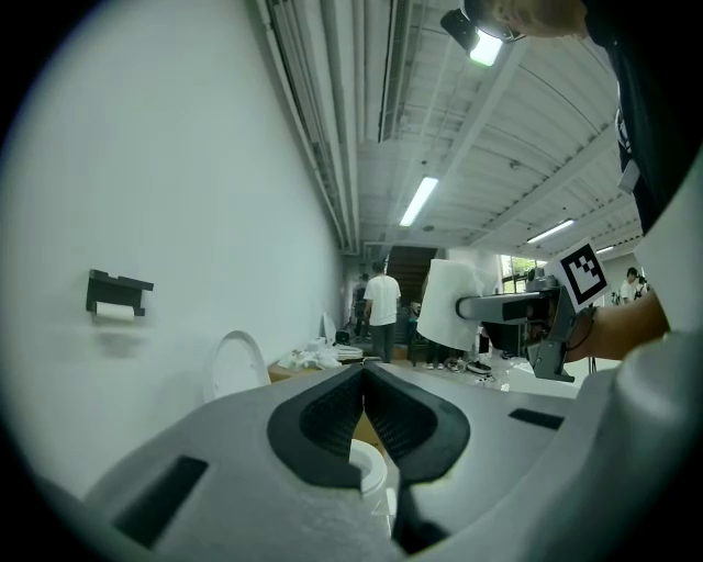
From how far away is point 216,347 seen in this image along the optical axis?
43.3 cm

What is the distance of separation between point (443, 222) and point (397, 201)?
1575 millimetres

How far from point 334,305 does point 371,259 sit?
1.951m

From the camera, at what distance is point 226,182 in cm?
60.2

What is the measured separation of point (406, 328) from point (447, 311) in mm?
3959

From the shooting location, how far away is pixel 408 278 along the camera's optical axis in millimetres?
4615

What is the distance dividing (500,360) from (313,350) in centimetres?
365.3

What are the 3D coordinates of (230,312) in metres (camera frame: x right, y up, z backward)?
(-0.624, -0.159, -0.711)

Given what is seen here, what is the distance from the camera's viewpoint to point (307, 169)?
159.3 cm

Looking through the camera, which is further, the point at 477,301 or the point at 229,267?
the point at 229,267

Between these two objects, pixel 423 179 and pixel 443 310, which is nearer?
pixel 443 310

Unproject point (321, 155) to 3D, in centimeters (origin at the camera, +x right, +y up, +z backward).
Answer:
(-36.9, 138.0, -155.5)

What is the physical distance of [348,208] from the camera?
2.486 metres

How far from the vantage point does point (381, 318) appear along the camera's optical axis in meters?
2.329

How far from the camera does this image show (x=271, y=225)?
107.3 cm

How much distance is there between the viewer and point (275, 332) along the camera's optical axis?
3.853ft

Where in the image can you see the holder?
(116, 292)

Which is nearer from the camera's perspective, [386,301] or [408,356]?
[386,301]
